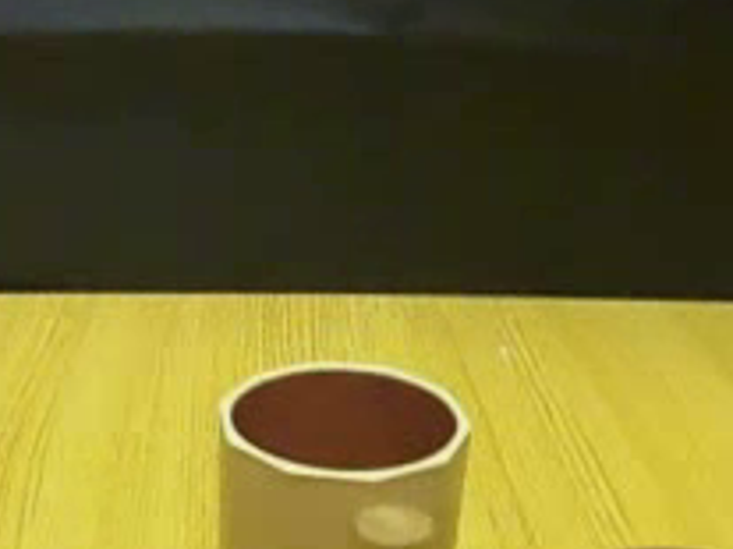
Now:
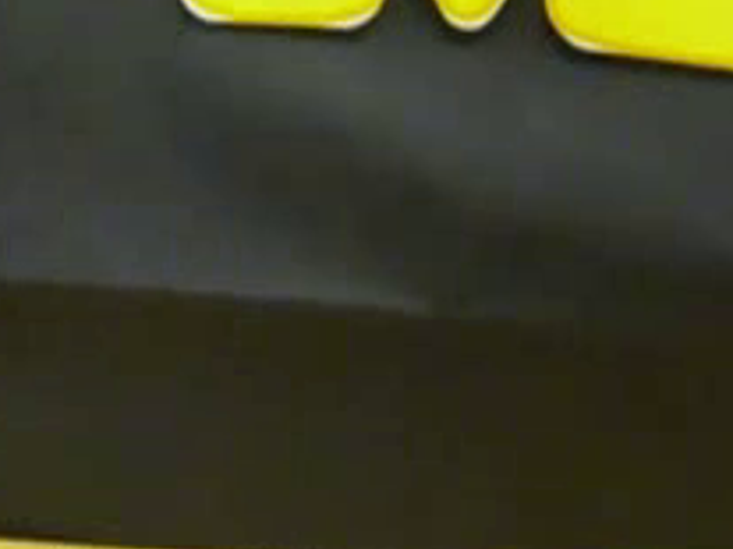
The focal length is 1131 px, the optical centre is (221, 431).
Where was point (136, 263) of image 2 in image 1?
[83, 16]
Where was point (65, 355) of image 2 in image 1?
[23, 112]
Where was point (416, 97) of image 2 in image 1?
out of view
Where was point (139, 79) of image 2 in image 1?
out of view
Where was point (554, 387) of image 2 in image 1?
[509, 116]
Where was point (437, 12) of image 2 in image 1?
out of view
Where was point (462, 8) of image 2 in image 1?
out of view
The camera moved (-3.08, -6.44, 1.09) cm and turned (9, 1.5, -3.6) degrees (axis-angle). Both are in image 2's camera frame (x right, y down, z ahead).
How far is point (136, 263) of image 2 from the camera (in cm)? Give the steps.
In image 1: (83, 16)
Lens distortion: too large to triangulate
Depth ≈ 58.4 cm
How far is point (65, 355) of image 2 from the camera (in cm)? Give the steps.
In image 1: (23, 112)
Lens distortion: too large to triangulate
Depth ≈ 60.5 cm
